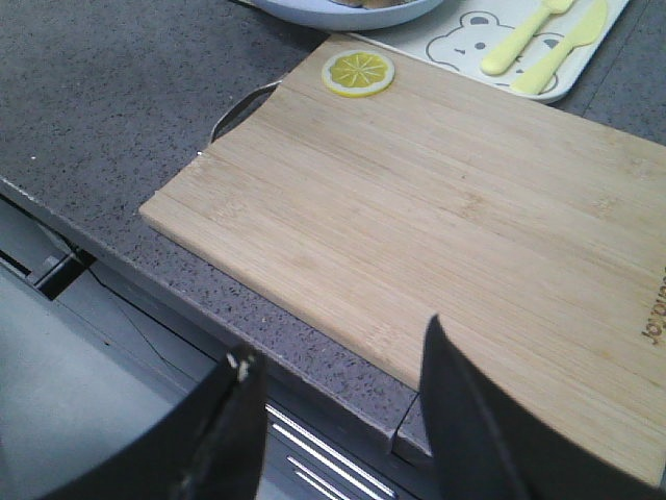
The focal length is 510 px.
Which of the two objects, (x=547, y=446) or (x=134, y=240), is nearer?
(x=547, y=446)

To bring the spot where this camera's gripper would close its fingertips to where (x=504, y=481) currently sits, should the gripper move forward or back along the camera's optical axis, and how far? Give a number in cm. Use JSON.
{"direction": "back", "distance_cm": 5.3}

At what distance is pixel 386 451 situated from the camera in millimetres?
286

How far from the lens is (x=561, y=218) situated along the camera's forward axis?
0.33 m

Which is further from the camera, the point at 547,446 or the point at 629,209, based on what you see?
the point at 629,209

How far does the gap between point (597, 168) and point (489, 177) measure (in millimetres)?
72

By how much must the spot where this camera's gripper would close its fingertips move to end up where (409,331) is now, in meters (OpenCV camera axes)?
(0.041, 0.020, 0.169)

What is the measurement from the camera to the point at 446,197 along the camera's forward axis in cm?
34.0

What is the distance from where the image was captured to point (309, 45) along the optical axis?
1.548 ft

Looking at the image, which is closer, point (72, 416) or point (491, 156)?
point (491, 156)

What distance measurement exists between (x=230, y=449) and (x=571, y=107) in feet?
1.33

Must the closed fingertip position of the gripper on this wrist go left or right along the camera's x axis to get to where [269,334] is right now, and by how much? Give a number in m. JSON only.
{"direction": "left", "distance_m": 0.039}

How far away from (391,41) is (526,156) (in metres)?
0.18

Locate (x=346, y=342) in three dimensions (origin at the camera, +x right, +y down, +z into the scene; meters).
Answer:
(0.009, 0.059, 0.292)

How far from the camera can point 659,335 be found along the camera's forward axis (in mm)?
276

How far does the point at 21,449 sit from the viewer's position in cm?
106.7

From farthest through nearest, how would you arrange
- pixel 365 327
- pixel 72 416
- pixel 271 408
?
pixel 72 416
pixel 271 408
pixel 365 327

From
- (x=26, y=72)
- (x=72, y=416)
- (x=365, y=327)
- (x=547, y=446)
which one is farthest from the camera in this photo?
(x=72, y=416)

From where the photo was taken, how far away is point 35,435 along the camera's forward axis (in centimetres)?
108.0

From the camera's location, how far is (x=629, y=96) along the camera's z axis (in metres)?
0.41

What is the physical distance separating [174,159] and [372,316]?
0.20 m

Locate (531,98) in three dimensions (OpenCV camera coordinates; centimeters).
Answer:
(15.4, -10.7, 39.5)

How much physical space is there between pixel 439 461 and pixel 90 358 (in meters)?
1.23

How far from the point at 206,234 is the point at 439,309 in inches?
6.07

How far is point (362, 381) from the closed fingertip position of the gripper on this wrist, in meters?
0.18

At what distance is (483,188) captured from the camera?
342mm

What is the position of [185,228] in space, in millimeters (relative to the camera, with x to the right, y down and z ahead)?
(-94, -6, 337)
